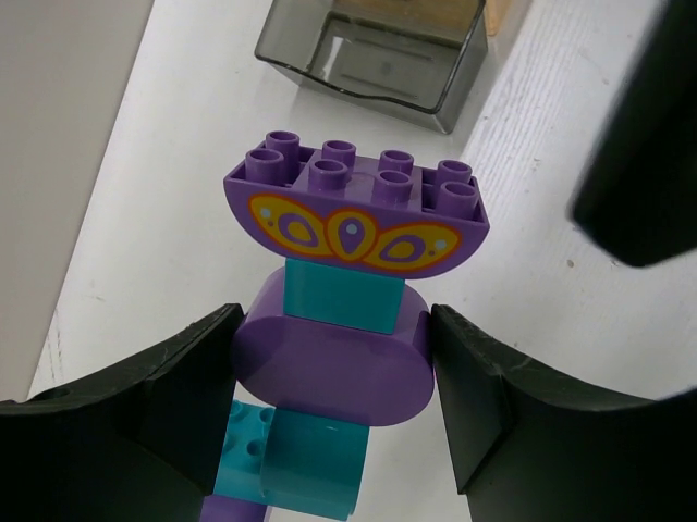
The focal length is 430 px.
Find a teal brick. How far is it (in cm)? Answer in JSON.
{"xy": [325, 294], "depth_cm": 11.6}
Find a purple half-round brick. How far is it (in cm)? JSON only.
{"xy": [362, 377], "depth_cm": 12.9}
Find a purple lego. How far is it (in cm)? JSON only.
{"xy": [328, 206], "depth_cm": 10.0}
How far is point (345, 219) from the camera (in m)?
0.101
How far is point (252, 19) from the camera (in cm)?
41.0
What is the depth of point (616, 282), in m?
0.289
